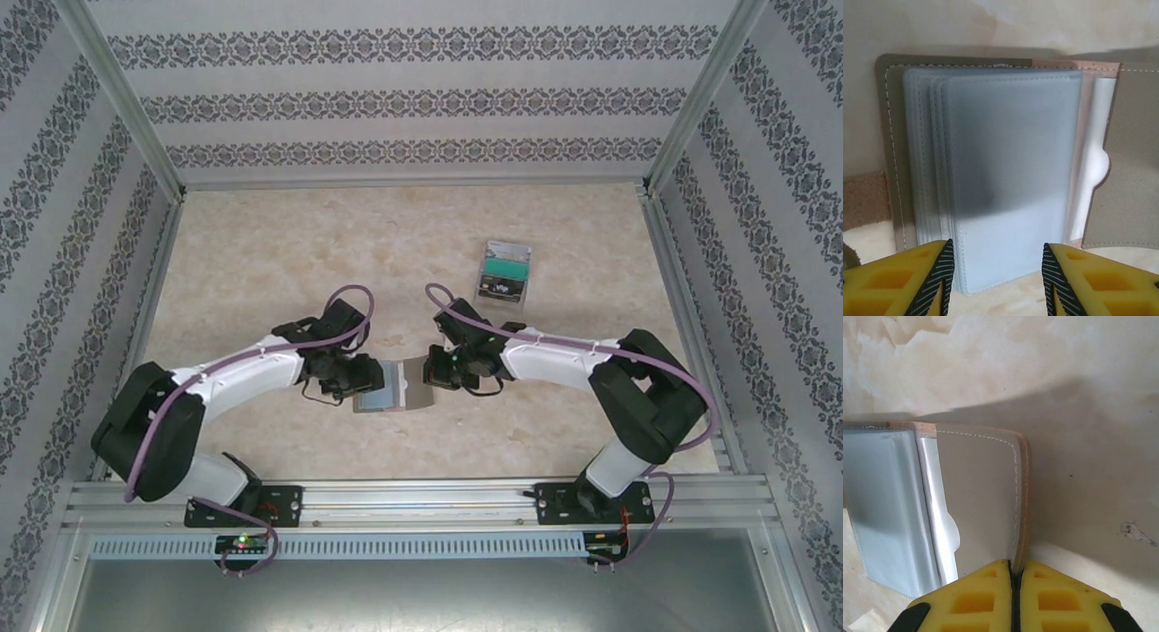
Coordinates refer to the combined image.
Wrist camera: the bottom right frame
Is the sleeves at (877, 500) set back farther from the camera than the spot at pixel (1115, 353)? yes
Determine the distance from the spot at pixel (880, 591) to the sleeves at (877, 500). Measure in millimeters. 110 mm
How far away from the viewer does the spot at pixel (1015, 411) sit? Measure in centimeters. 9.9 cm
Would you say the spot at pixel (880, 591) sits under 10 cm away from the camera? no
